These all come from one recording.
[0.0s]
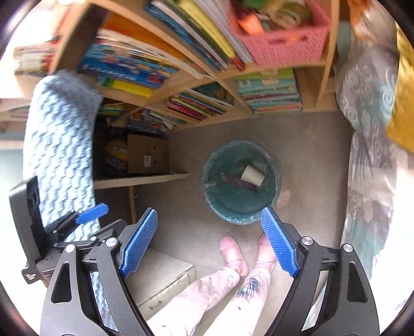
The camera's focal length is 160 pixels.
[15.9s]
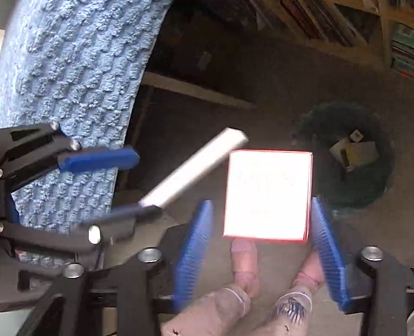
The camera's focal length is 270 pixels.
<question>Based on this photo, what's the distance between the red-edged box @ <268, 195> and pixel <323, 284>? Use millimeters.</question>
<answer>Estimated: 834 millimetres.</answer>
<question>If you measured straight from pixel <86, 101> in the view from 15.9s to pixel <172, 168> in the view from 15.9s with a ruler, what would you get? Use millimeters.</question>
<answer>My estimate is 819 millimetres.</answer>
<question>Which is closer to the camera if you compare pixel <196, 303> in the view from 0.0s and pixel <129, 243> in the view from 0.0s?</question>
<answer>I'd say pixel <129, 243> in the view from 0.0s.</answer>
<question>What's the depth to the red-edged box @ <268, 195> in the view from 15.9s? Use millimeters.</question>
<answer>Approximately 97 millimetres.</answer>
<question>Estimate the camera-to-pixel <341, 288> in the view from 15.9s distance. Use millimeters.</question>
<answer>That's 64 millimetres.</answer>
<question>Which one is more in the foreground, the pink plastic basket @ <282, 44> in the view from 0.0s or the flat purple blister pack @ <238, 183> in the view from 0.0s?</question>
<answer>The pink plastic basket is nearer the lens.</answer>
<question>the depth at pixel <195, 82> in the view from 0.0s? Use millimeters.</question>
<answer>Roughly 394 millimetres.</answer>
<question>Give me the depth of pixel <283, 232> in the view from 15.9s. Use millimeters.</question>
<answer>Close to 93 millimetres.</answer>
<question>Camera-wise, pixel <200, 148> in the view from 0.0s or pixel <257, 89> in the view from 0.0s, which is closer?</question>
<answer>Pixel <257, 89> in the view from 0.0s.</answer>
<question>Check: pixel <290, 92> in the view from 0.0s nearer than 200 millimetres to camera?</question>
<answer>no</answer>
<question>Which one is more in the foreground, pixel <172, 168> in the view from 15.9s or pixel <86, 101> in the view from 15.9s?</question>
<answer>It looks like pixel <86, 101> in the view from 15.9s is nearer.</answer>
